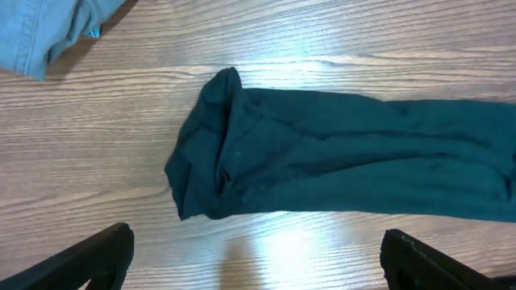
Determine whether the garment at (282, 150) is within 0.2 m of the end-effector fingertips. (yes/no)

no

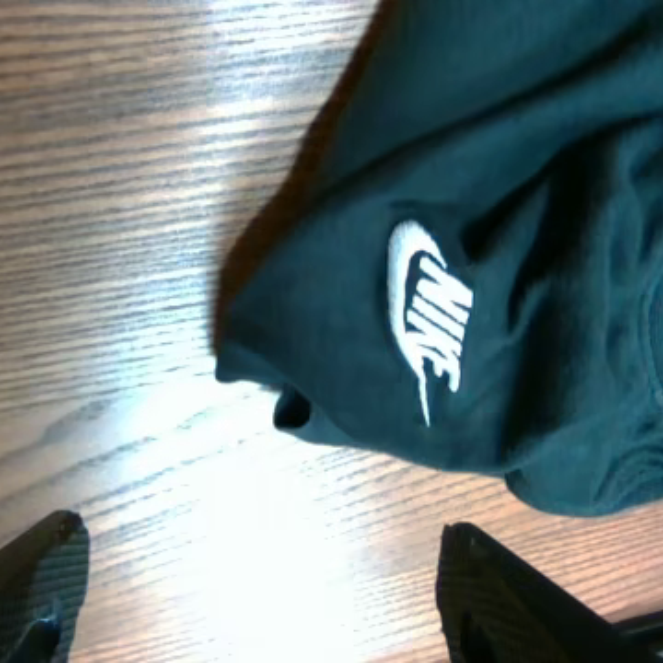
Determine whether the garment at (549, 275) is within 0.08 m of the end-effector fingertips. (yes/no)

no

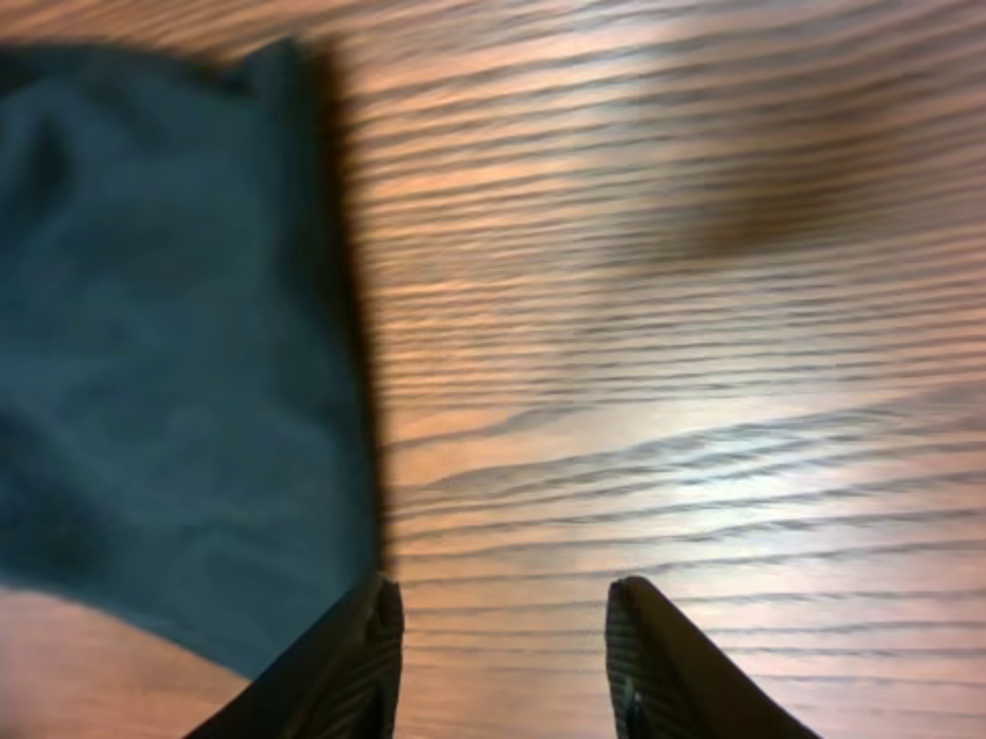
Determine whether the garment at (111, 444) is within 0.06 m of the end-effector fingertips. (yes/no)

no

